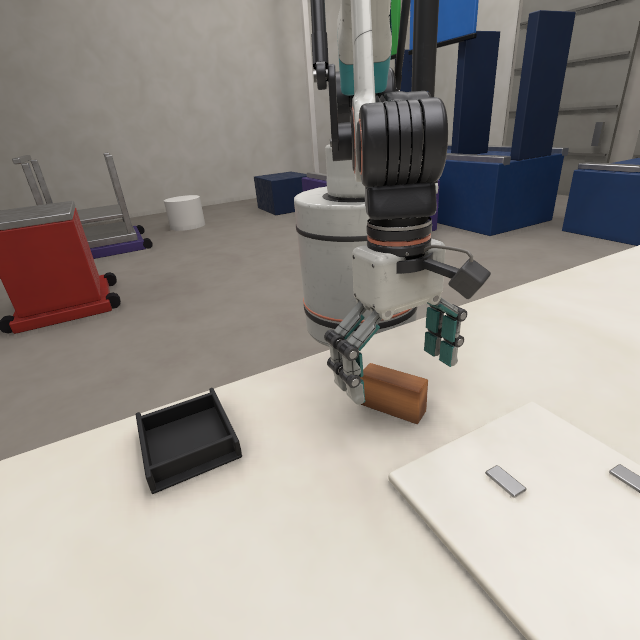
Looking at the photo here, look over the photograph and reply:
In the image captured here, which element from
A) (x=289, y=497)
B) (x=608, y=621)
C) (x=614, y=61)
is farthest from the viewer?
(x=614, y=61)

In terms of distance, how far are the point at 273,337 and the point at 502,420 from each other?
193.2 cm

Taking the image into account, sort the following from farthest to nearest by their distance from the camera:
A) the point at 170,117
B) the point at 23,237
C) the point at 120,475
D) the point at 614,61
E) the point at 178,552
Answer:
the point at 170,117, the point at 614,61, the point at 23,237, the point at 120,475, the point at 178,552

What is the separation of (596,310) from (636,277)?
21.0cm

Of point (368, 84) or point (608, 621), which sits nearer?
point (608, 621)

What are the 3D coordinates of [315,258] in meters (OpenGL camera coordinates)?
(-0.010, 0.136, -0.883)

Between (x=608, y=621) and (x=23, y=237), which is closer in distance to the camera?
(x=608, y=621)

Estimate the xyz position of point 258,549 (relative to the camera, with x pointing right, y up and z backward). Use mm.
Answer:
(-55, -206, -358)

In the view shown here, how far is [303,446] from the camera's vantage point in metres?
0.467

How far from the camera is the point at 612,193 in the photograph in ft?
10.900

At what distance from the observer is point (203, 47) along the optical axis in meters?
5.629

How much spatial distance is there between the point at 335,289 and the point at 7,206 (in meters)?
6.212

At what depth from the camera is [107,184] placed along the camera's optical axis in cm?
570.3

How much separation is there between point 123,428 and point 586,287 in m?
0.862

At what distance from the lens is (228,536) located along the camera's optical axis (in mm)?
372

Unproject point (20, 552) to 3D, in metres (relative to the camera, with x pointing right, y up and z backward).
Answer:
(-0.279, -0.217, -0.373)

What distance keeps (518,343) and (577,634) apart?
42.3 cm

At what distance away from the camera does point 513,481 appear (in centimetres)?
38.4

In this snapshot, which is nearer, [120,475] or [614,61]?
[120,475]

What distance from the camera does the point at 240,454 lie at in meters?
0.455

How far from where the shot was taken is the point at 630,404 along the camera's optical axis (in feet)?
1.608

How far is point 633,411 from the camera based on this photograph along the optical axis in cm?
47.9

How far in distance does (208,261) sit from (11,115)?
142.99 inches
